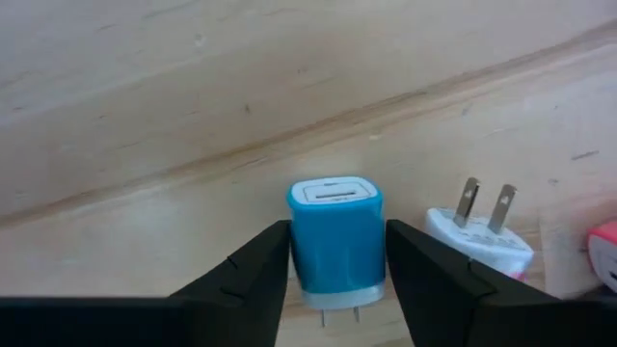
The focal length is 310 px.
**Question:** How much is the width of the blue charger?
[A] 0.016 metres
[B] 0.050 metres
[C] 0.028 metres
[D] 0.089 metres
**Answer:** [C]

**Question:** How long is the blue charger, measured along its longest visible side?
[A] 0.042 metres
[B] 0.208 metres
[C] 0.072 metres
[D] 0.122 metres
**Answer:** [A]

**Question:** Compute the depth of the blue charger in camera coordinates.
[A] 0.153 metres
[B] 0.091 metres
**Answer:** [B]

